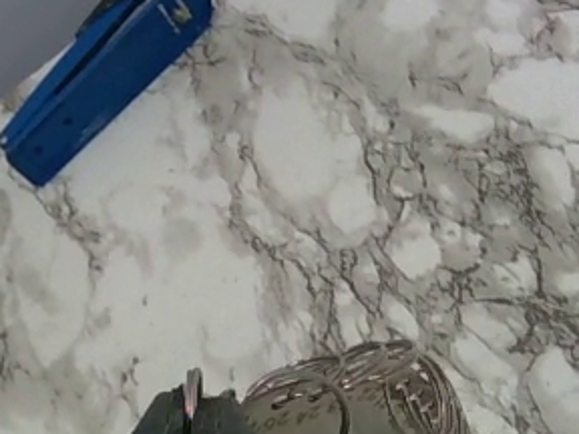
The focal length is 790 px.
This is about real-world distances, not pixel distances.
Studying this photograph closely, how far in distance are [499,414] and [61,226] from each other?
0.880ft

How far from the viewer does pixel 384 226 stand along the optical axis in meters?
0.376

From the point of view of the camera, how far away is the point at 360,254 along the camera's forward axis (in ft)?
1.223

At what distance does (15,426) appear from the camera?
391 millimetres

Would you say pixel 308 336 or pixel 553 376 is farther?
pixel 308 336

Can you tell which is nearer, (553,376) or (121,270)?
(553,376)

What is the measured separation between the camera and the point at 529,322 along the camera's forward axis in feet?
1.074

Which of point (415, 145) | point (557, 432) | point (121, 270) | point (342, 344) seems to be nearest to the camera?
point (557, 432)

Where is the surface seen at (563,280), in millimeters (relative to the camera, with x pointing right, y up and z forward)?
(112, -27, 332)

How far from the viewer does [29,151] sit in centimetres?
46.6

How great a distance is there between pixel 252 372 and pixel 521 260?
128 mm

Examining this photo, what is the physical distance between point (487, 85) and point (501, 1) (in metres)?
0.053

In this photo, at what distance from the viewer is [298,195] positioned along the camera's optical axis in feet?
1.325

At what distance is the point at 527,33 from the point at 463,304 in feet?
0.483

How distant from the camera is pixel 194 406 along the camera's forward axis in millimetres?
132

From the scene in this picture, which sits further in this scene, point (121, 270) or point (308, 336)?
point (121, 270)

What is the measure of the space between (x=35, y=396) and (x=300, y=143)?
0.191m

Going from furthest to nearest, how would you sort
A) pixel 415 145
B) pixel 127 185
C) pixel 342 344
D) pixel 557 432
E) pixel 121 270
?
pixel 127 185
pixel 121 270
pixel 415 145
pixel 342 344
pixel 557 432

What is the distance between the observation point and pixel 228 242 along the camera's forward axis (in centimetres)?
40.4

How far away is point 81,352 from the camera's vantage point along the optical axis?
40.1 centimetres

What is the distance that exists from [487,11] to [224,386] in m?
0.232

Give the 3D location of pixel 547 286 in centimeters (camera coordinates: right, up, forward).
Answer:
(10.6, -2.9, 33.3)

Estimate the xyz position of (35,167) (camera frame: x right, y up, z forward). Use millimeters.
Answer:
(-153, 29, 471)
